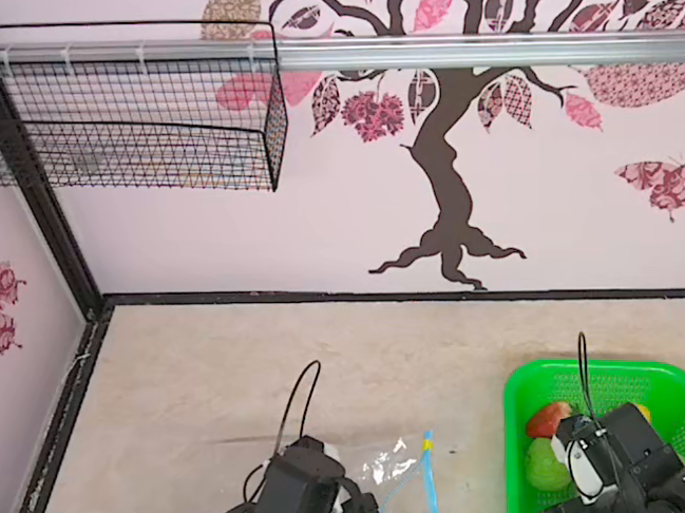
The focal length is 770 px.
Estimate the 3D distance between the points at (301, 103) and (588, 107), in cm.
38.9
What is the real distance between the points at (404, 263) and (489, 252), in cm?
13.7
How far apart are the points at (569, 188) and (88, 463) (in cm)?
79.2
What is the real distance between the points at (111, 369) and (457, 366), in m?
0.53
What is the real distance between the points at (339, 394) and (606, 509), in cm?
51.0
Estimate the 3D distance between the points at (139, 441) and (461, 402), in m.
0.46
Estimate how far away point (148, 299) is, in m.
1.27
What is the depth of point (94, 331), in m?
1.27
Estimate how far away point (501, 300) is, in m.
1.24
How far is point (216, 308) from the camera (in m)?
1.26
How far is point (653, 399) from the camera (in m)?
1.04
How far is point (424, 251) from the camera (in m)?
1.23
